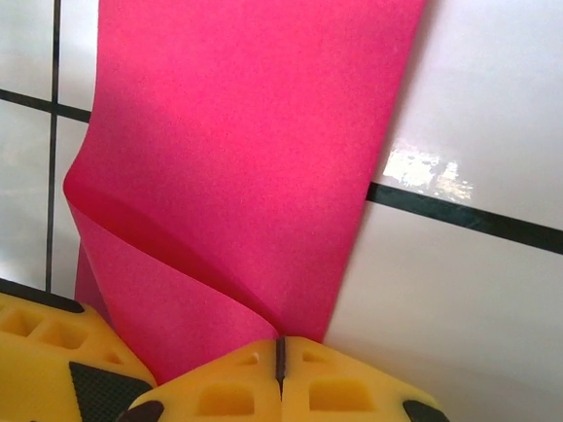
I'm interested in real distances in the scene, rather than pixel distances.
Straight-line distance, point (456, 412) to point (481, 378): 0.9 cm.
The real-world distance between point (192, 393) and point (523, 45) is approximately 8.2 cm.
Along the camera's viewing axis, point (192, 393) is 6.6 cm out.
